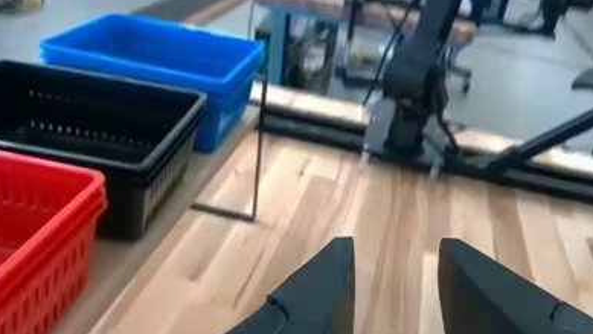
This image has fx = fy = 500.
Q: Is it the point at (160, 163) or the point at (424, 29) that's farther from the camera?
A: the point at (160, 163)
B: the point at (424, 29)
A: B
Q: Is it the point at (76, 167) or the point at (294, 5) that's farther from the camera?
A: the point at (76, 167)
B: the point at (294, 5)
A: B
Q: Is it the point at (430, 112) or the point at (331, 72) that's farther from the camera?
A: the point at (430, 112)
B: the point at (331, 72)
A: B
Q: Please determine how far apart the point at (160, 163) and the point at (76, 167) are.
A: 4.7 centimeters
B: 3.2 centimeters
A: A
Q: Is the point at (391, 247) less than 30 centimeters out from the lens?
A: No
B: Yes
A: A
